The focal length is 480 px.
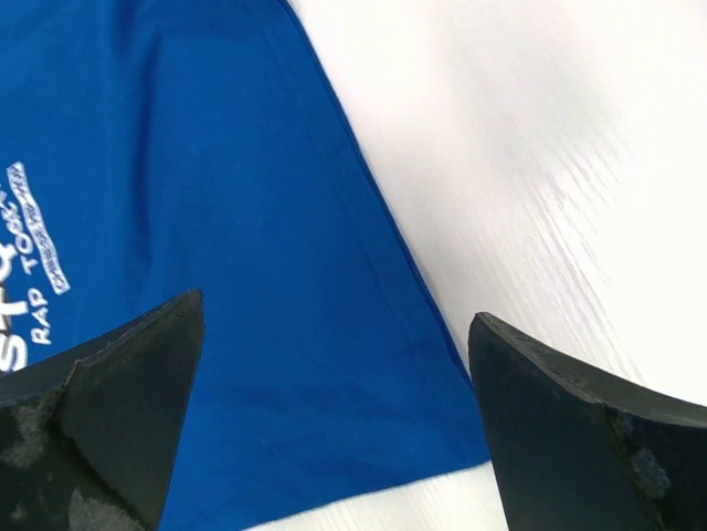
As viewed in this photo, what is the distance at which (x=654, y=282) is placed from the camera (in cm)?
21.4

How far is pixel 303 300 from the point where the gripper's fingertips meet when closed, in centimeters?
11.2

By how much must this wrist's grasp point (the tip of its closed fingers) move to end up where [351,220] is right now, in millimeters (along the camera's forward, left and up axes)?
(100, -6, 41)

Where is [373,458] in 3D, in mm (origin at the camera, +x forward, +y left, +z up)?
(251, -11, -101)

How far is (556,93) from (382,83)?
83 mm

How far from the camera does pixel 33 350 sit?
31.5cm

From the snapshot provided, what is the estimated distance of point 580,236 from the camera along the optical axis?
0.22 metres

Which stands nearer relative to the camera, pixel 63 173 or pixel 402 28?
pixel 402 28

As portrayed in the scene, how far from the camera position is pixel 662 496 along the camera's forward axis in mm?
62

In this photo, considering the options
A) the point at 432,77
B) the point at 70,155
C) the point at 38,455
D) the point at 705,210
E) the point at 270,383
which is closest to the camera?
the point at 38,455

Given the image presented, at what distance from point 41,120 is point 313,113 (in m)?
0.19

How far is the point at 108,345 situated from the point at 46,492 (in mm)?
38

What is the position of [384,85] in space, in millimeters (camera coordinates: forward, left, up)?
(244, -16, 92)

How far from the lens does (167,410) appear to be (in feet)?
0.39

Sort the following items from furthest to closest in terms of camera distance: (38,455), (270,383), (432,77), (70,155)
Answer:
(70,155)
(270,383)
(432,77)
(38,455)

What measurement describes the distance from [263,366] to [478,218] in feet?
0.46

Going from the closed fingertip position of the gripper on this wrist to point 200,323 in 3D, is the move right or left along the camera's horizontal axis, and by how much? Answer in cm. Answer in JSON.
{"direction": "left", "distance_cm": 4.1}

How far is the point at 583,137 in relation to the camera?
0.722ft

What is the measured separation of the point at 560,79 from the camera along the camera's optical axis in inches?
8.74

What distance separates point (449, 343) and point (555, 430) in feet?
0.48

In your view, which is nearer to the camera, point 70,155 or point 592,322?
point 592,322

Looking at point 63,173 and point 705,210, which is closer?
point 705,210

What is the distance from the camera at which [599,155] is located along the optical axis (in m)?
0.22

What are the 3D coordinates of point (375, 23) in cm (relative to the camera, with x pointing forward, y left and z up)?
(24.5, -1.1, 12.4)

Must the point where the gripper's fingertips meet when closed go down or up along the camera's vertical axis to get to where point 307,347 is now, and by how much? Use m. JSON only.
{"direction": "down", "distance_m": 0.027}

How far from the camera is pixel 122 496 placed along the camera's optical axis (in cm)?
9.6

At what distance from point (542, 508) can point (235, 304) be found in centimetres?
20.5
